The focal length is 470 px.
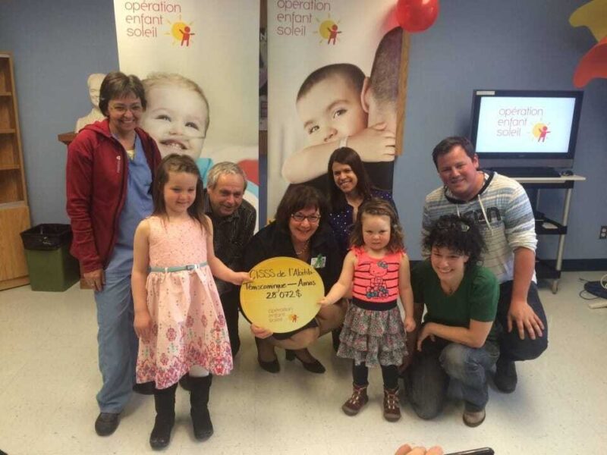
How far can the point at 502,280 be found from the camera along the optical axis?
7.22ft

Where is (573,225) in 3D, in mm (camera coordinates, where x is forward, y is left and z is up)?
(3820, -2191, 15)

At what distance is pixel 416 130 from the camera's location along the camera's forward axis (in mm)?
3557

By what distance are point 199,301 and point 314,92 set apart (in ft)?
6.26

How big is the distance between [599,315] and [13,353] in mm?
3537

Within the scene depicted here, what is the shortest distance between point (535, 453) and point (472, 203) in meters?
1.04

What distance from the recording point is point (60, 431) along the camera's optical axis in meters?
1.94

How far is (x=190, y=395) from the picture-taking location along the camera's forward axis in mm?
2092

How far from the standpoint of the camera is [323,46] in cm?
311

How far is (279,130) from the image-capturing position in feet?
10.6

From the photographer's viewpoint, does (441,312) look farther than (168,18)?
No

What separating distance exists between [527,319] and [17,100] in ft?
11.5

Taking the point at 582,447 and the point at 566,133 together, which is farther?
the point at 566,133

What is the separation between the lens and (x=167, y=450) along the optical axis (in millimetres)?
1845

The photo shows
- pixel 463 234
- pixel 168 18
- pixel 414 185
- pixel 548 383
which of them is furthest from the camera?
pixel 414 185

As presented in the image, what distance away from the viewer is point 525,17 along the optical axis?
3414 millimetres

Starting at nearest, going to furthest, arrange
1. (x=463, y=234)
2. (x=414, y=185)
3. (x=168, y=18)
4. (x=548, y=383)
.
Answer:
(x=463, y=234) < (x=548, y=383) < (x=168, y=18) < (x=414, y=185)

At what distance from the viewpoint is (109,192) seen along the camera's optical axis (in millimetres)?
1820

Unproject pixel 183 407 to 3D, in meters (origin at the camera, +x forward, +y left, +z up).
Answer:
(2.11, 0.54, -0.80)

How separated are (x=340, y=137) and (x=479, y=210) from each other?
1.43 metres

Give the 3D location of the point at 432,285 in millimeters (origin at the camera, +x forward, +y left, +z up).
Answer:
(2016, -550, -248)

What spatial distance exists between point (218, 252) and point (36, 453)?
1057mm
